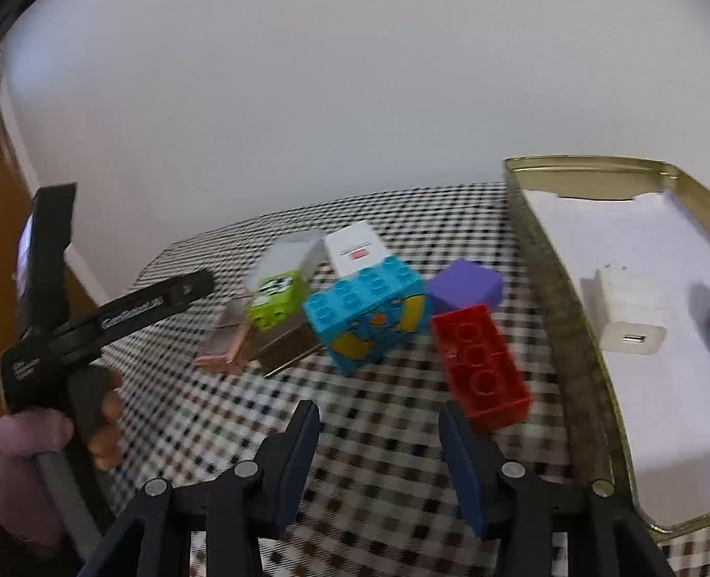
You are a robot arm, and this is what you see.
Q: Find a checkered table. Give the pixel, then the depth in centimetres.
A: 374,564, 8.6 centimeters
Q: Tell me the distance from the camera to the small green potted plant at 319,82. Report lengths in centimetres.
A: not found
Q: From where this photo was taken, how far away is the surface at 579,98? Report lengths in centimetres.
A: 22.0
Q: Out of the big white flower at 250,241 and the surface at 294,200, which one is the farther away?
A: no big white flower in this image
